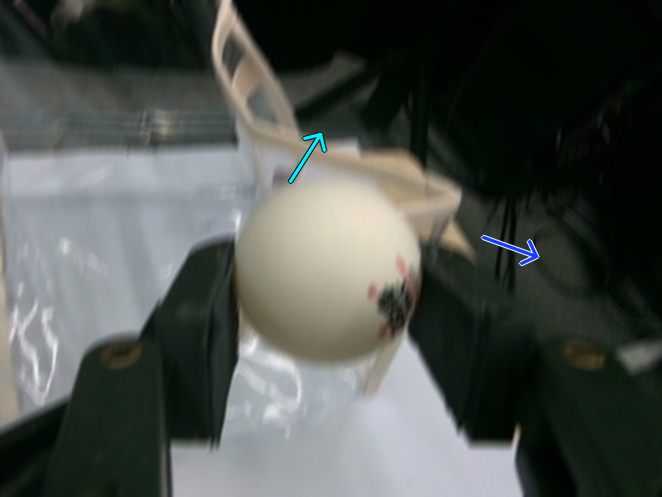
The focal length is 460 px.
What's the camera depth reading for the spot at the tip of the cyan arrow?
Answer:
I'd estimate 1.5 metres.
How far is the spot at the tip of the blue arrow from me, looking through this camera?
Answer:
I'd say 1.6 metres.
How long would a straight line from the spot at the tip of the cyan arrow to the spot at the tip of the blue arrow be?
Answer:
Around 0.8 metres.
